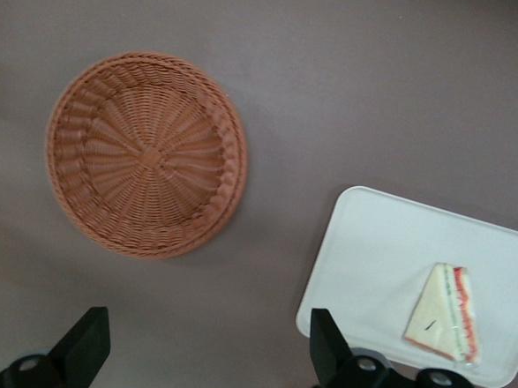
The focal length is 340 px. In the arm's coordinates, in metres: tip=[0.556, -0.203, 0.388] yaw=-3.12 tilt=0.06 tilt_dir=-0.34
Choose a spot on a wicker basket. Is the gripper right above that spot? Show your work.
Wicker basket: pixel (148, 151)
Spot straight below the gripper: (241, 199)
Gap right in the image ≈ -0.140 m
Gap up in the image ≈ 0.079 m
Image right, in the arm's axes = (cos(yaw), sin(yaw)) = (cos(-3.12), sin(-3.12)) = (-1.000, -0.022)
Image up, in the arm's axes = (-sin(yaw), cos(yaw)) = (0.022, -1.000)
Move = gap right × image right + gap up × image up = -0.140 × (-1.000, -0.022) + 0.079 × (0.022, -1.000) = (0.142, -0.076) m
New position = tip + move = (0.556, -0.203) + (0.142, -0.076) = (0.698, -0.279) m
Distance to move = √(0.142² + (-0.076)²) = 0.161 m
Lined up (within 0.02 m)? 0.161 ≥ 0.02, so no
